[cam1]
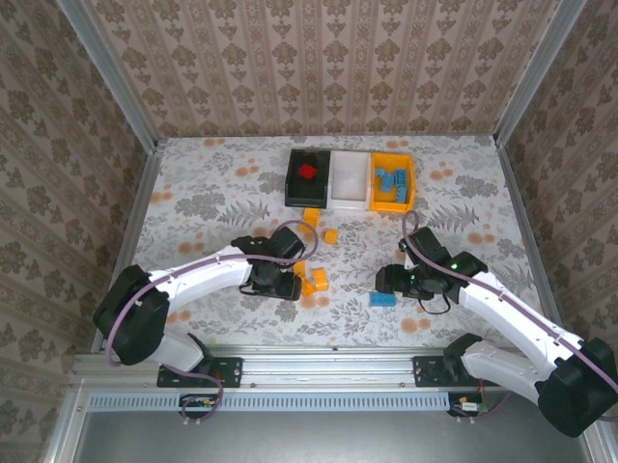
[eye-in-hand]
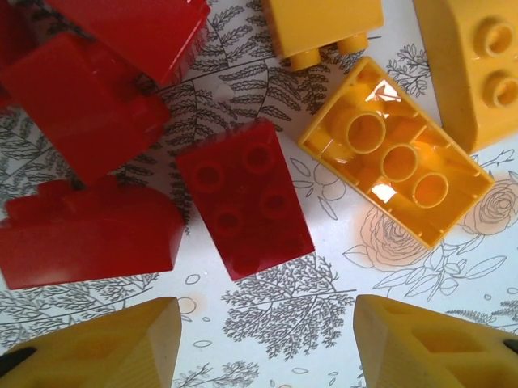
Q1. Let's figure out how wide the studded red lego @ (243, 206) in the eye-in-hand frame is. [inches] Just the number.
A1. 1.2

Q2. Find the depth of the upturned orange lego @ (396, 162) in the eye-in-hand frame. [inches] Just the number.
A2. 4.1

